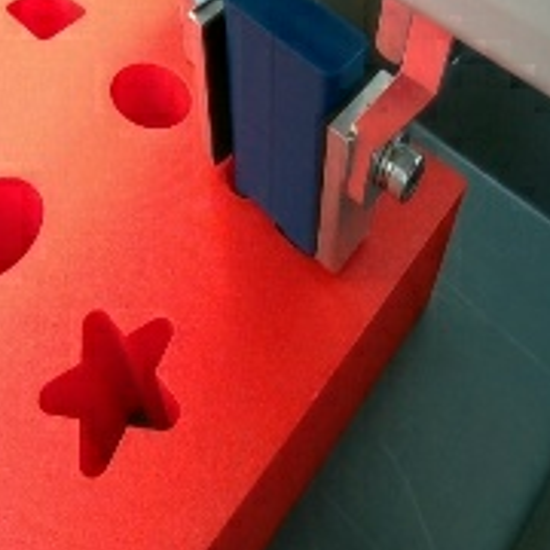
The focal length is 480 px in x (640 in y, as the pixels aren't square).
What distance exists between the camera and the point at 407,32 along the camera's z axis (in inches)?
4.10

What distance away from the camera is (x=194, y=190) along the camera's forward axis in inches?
6.11

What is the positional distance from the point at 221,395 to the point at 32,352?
0.179ft

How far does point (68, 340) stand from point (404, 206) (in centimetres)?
10.7

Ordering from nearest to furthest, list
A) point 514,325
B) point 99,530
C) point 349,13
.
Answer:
1. point 99,530
2. point 514,325
3. point 349,13

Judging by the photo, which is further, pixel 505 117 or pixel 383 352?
pixel 505 117

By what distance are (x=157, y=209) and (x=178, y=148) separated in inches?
0.84

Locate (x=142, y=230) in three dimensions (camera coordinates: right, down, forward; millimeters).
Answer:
(-42, -10, 149)

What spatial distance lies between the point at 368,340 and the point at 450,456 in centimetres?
5.4

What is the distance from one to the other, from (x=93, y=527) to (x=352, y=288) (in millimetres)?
83

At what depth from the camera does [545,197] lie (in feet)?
0.72

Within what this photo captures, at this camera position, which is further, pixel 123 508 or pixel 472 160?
pixel 472 160

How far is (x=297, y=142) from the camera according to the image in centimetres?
12.0

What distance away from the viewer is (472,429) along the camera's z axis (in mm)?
173

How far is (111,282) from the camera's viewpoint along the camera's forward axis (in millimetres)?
141

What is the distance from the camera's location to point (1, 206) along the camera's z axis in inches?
6.39

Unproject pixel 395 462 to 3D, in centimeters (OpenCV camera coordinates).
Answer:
(4.2, 4.9, 16.7)

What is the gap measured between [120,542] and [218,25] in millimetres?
100

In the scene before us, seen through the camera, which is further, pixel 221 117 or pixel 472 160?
pixel 472 160

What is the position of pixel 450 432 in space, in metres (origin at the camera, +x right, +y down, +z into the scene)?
(0.063, 0.043, 0.173)

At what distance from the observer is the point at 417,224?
0.15 meters

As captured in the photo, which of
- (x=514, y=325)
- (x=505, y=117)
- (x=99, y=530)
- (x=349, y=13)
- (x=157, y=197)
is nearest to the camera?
(x=99, y=530)

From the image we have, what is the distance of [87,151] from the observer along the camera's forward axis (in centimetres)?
16.4
